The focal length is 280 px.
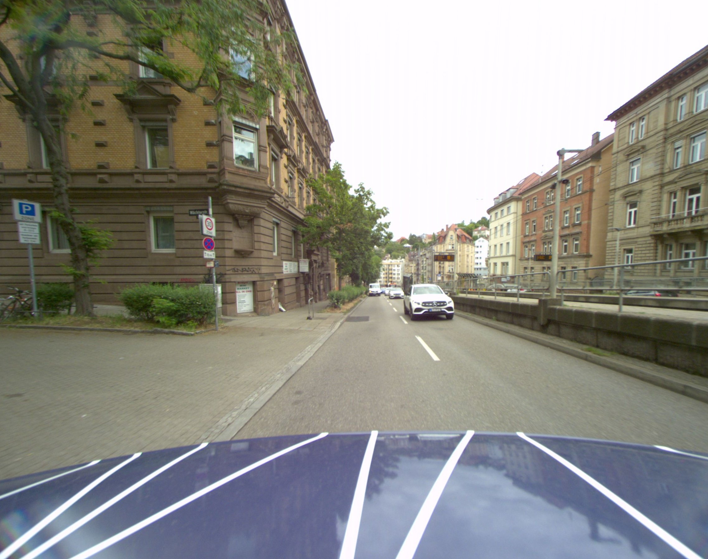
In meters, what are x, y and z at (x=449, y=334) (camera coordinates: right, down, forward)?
(3.23, 1.86, 9.28)

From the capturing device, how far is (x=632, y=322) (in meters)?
4.68

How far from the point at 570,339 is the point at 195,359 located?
27.8 ft

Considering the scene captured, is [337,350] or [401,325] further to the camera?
[401,325]

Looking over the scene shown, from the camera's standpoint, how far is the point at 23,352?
6.77 meters

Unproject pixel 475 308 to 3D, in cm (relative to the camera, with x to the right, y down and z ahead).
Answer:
(557, 133, 1245)

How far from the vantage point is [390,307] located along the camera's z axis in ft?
70.7

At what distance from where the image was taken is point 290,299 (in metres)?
17.4

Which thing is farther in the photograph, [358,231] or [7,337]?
[358,231]

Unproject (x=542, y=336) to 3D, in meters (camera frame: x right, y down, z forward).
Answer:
(5.07, 1.53, 7.16)

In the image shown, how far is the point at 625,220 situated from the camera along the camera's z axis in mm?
24841

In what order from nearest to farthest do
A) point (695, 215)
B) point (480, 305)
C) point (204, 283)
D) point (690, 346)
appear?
point (690, 346) → point (480, 305) → point (204, 283) → point (695, 215)

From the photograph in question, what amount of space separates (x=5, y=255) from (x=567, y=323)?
69.6ft

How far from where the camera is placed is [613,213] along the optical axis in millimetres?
26178

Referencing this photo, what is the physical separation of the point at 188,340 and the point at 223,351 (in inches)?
64.4

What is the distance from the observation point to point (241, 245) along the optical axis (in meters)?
13.3

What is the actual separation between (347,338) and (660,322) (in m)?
7.61

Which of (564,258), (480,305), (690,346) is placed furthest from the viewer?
(564,258)

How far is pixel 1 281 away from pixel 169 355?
41.9 ft

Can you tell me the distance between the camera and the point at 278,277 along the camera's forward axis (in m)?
15.4

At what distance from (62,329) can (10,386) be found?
5003 millimetres

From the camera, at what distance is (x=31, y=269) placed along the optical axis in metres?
13.4

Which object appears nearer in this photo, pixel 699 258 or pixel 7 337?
pixel 7 337
